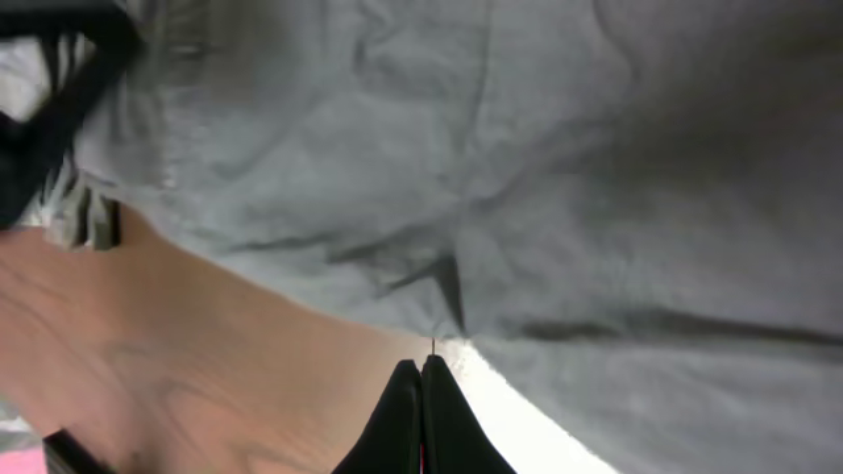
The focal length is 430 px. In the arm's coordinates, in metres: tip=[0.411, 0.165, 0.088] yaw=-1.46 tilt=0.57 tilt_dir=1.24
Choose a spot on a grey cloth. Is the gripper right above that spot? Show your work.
Grey cloth: pixel (567, 171)
Going straight down, the gripper lands at: (535, 281)
Error right in the image ≈ 0.010 m
Error up in the image ≈ 0.045 m
Image right, in the arm's axes = (cos(yaw), sin(yaw)) = (cos(-1.46), sin(-1.46)) = (0.111, -0.994)
Image up, in the arm's axes = (-sin(yaw), cos(yaw)) = (0.994, 0.111)
Move = error right × image right + error up × image up = 0.010 × (0.111, -0.994) + 0.045 × (0.994, 0.111) = (0.046, -0.005) m
New position = tip + move = (0.411, 0.165) + (0.046, -0.005) = (0.457, 0.160) m
Length of the move = √(0.046² + (-0.005)²) = 0.046 m
Lined up (within 0.02 m)? 0.046 ≥ 0.02, so no
